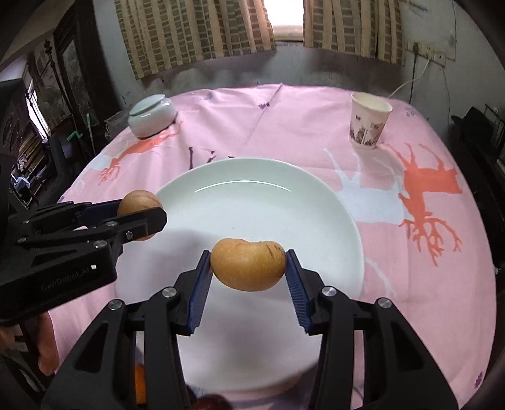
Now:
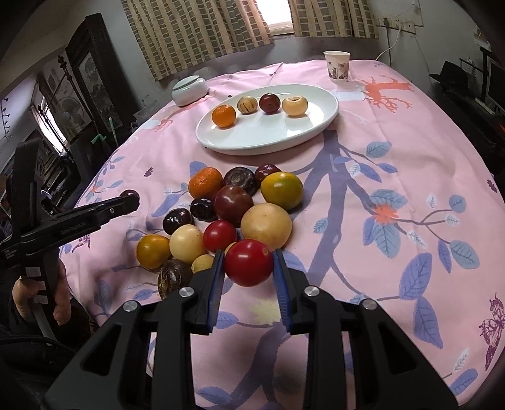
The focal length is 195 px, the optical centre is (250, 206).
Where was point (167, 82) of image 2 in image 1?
[149, 81]
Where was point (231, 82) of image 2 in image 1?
[206, 110]
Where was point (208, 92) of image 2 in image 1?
[174, 121]
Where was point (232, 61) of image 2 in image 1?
[223, 65]
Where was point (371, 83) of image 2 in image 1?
[411, 166]
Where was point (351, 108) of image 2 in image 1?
[379, 250]
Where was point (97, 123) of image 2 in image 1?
[76, 118]
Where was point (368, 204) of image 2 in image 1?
out of view
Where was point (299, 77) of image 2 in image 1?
[302, 120]
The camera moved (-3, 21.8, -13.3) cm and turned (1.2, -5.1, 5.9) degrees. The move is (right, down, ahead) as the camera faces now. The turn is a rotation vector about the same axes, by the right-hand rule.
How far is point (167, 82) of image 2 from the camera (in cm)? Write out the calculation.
Match in image 1: (149, 81)
Lens distortion: too large to triangulate
Estimated depth ≈ 124.0 cm
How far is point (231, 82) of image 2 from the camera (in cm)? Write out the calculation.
Match in image 1: (206, 110)
Lens distortion: too large to triangulate
Estimated depth ≈ 58.9 cm
